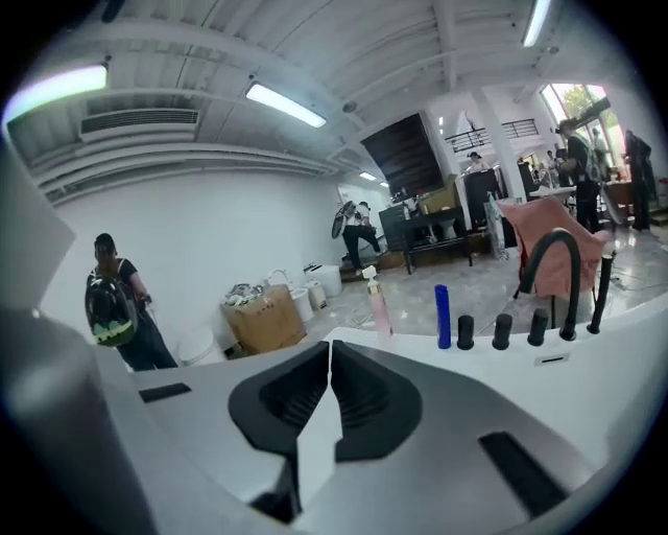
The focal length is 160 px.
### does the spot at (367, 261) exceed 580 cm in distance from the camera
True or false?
false

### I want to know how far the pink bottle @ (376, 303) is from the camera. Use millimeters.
445 mm

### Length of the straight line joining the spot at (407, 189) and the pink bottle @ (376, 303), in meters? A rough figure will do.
4.40 m

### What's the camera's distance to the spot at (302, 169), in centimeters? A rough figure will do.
307 cm

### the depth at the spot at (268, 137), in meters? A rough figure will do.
2.12 m

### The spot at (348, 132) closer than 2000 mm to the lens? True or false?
false

